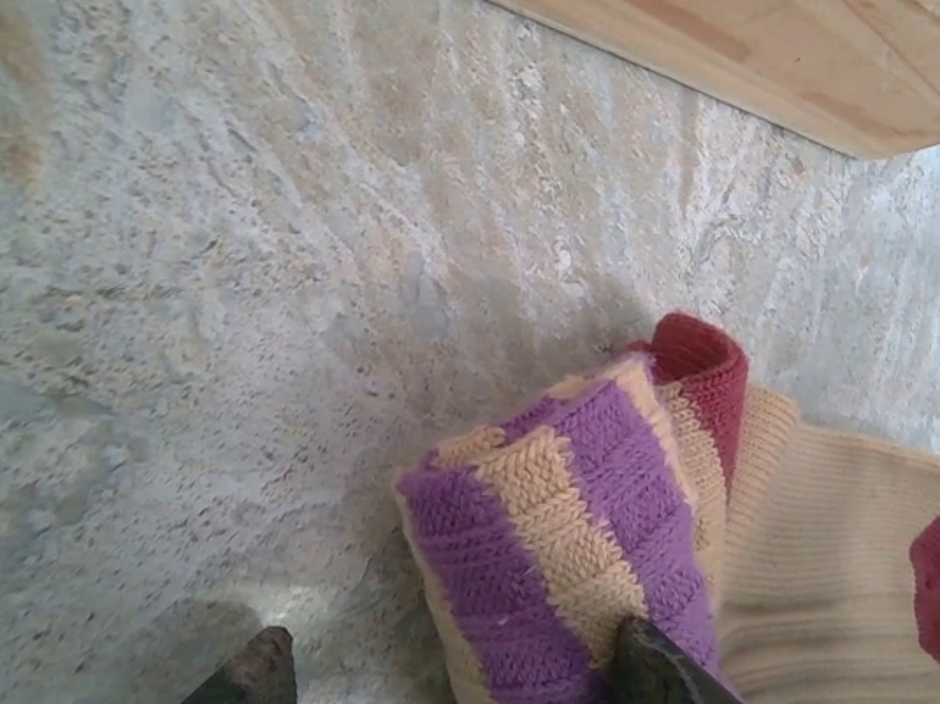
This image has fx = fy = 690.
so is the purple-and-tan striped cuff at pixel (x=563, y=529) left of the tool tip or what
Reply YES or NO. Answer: NO
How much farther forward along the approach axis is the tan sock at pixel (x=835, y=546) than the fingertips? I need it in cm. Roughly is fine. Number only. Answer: 7
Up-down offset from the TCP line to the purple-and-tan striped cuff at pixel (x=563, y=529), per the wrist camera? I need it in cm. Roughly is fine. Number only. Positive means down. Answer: -2
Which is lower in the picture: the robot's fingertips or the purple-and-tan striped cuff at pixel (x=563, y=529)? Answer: the robot's fingertips
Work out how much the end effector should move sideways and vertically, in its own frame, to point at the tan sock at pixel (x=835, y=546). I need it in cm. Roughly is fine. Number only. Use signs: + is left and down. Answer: [-9, 3]
